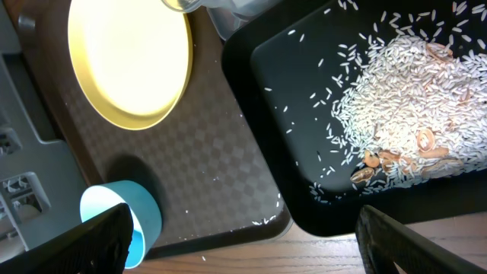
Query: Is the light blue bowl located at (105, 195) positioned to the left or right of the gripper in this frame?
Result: Left, as far as I can tell.
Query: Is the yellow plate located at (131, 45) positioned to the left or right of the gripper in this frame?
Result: Left, as far as I can tell.
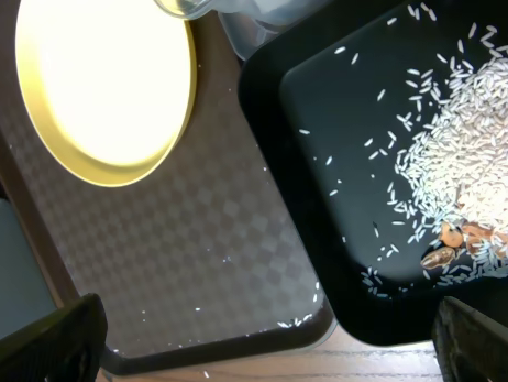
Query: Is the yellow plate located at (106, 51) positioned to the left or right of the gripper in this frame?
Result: Left, as far as I can tell.
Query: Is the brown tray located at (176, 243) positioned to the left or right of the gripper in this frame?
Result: Left, as far as I can tell.
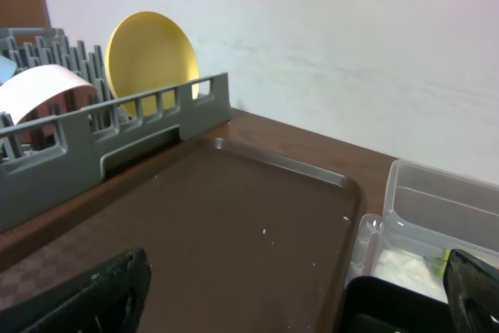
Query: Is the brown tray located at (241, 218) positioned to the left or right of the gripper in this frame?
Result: Left, as far as I can tell.
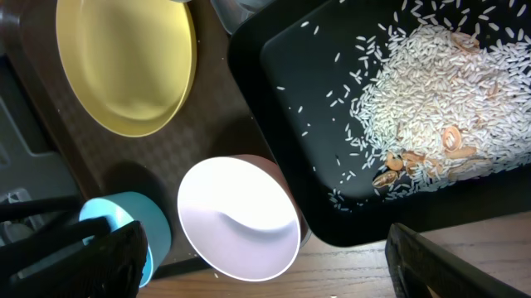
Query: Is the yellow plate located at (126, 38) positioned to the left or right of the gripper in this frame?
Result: Left, as far as I can tell.
